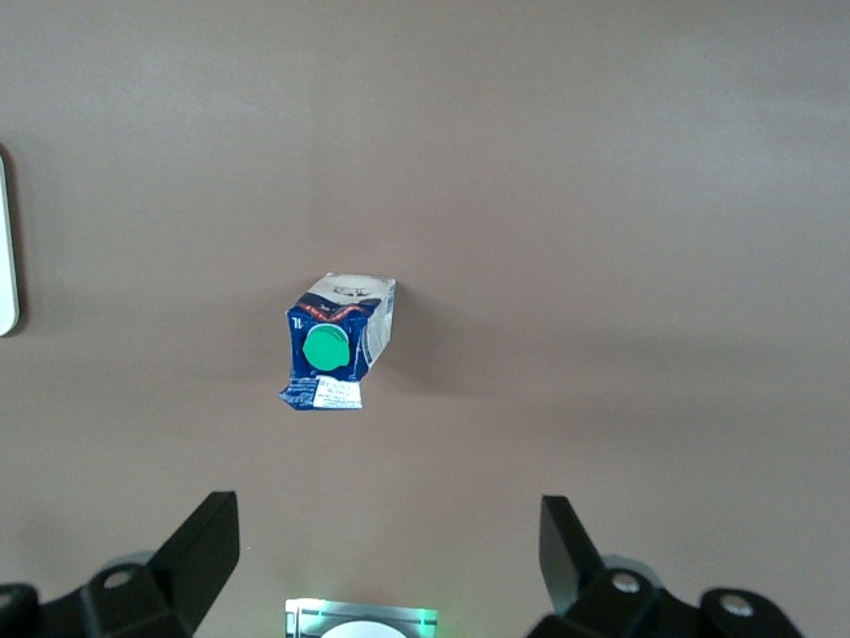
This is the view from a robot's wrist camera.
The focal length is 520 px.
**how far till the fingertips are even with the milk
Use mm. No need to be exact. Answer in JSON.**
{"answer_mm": 209}

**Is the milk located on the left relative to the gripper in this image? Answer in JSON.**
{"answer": true}

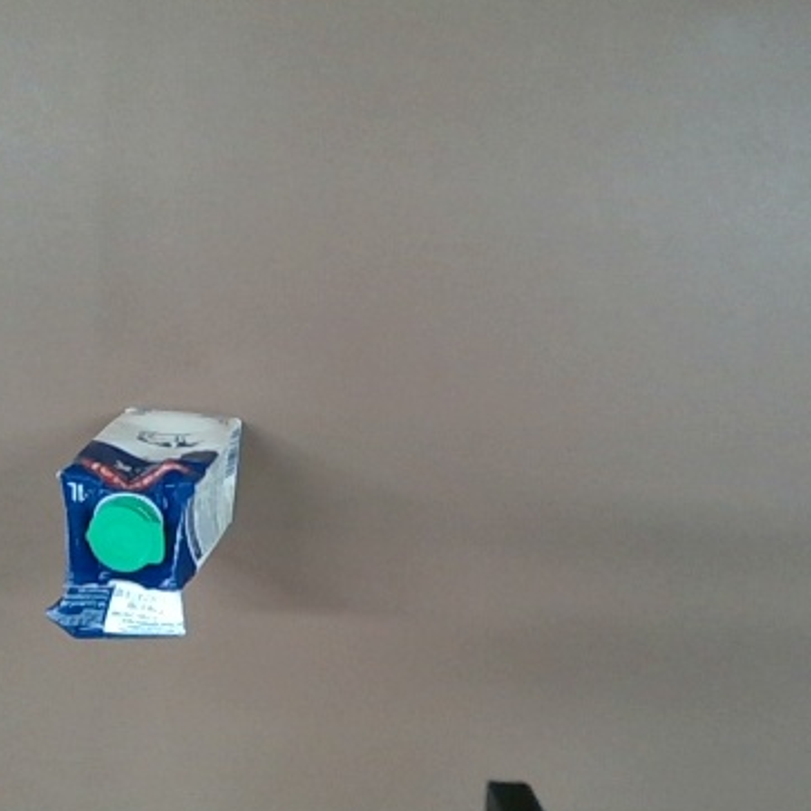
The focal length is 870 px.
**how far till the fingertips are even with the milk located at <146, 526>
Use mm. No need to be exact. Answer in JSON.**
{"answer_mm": 210}

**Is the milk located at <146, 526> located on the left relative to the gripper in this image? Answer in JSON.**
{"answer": true}

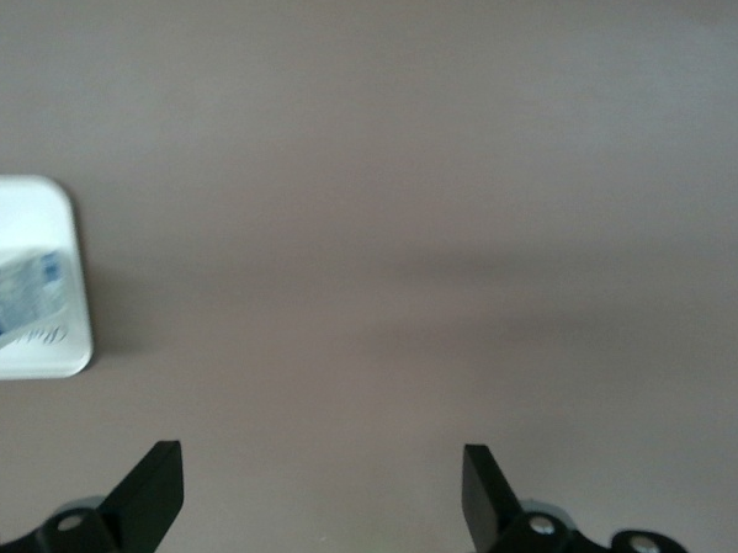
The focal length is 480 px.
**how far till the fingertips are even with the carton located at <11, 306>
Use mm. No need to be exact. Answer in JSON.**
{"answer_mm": 265}

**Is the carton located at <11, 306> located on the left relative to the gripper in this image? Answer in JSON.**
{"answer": true}

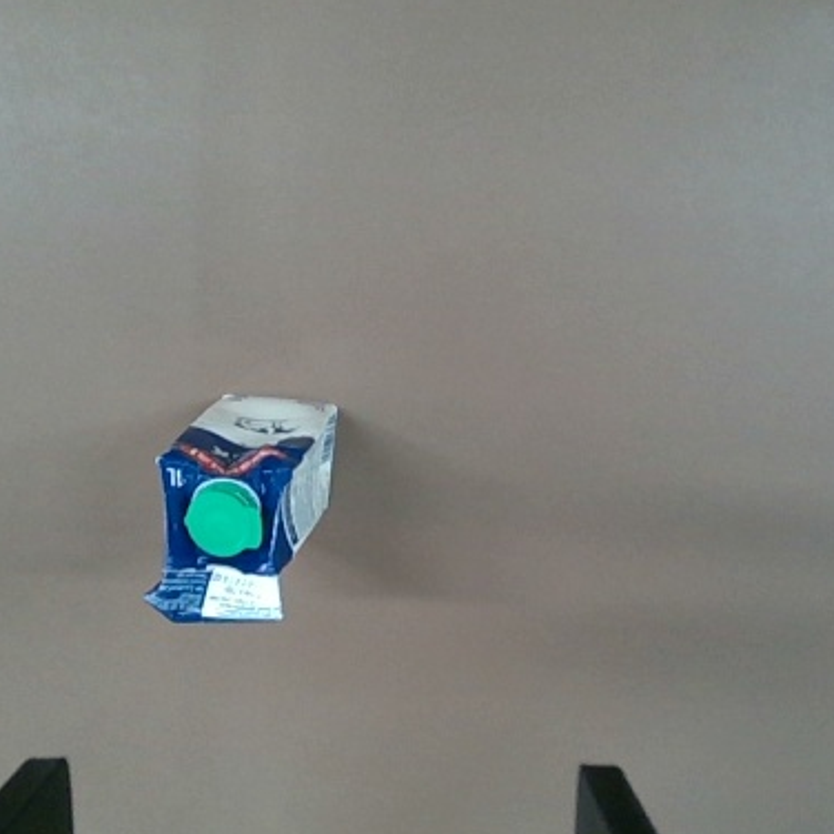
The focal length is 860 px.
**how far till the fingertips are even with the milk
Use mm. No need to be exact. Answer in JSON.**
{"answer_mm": 210}

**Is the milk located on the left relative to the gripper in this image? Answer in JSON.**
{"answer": true}

